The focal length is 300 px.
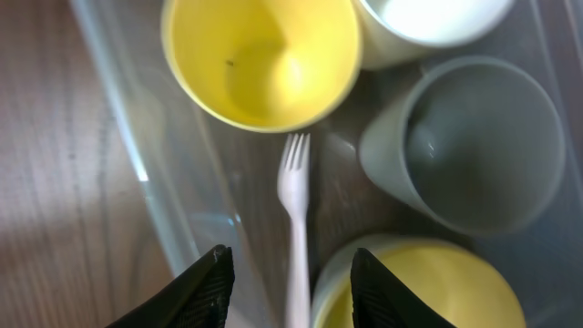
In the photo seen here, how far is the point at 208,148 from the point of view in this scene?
0.204 metres

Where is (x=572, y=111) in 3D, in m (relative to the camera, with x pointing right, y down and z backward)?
(0.220, -0.040, -0.227)

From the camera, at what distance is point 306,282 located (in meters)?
0.216

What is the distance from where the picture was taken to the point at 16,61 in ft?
0.628

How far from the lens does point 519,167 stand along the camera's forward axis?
0.462 ft

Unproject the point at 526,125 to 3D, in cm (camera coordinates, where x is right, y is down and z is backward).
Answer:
(10.9, -1.7, -13.5)

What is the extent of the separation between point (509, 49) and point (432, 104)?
0.087m

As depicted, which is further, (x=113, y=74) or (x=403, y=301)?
(x=113, y=74)

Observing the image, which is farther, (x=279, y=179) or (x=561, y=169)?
(x=279, y=179)

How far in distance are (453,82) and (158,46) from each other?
183 millimetres

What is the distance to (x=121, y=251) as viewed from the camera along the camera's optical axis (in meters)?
0.204

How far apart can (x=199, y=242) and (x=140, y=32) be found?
0.488 feet

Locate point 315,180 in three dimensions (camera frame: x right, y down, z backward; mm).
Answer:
(19, 13, -212)

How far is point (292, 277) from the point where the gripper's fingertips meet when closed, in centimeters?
12.9

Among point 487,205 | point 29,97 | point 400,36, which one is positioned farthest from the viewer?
point 29,97

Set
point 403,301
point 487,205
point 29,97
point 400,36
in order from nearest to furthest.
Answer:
point 403,301 → point 400,36 → point 487,205 → point 29,97

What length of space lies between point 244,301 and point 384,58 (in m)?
0.184

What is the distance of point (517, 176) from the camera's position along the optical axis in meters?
0.141

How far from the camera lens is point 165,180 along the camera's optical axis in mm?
203

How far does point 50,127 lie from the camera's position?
19.5cm

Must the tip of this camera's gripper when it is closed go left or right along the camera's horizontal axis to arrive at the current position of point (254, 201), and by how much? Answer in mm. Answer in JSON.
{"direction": "left", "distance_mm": 24}

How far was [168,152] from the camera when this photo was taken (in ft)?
0.664

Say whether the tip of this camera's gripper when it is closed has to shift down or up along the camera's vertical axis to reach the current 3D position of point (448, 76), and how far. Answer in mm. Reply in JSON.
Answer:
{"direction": "up", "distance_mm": 76}

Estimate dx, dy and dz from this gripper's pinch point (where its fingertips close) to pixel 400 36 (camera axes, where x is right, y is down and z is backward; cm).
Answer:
(4.6, -8.7, -2.7)

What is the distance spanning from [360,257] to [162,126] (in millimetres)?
166

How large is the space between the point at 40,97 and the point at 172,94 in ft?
0.280

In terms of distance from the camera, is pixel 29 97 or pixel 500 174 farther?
pixel 29 97
